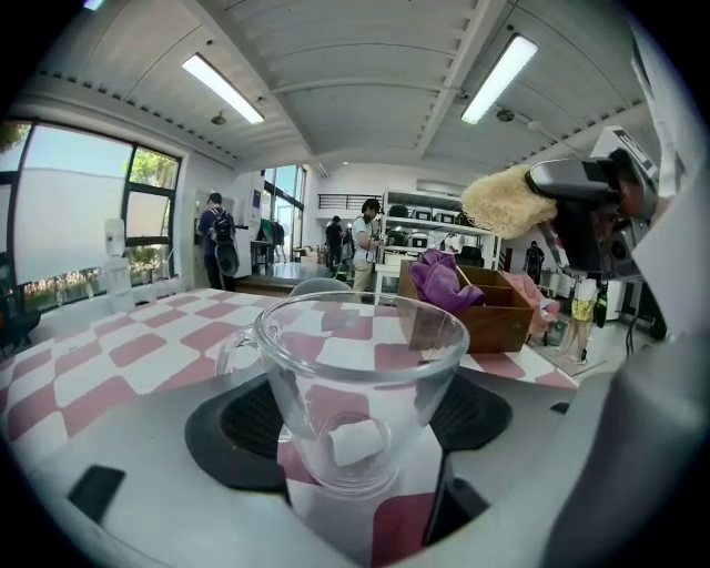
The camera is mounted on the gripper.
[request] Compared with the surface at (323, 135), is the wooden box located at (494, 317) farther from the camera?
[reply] No
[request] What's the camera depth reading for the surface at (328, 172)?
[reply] Approx. 21.0 feet
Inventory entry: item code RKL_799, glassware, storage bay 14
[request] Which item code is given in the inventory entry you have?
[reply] RKL_799
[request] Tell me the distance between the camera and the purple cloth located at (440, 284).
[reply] Approx. 0.6 feet
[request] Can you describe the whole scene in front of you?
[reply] A clear glass cup with a handle is right in front of my gripper, over a table with a pink and white checked covering. Beyond it are a wooden box with purple and pink cloths and another gripper holding a tan, rough-textured sponge. Several people are standing around the bright, white-walled room behind, which has shelves and large windows.
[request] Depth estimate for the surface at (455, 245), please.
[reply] Approx. 16.7 feet
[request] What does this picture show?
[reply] It shows a clear glass cup close to a gripper at a checked table, with a second gripper holding a tan sponge and people in the room behind.
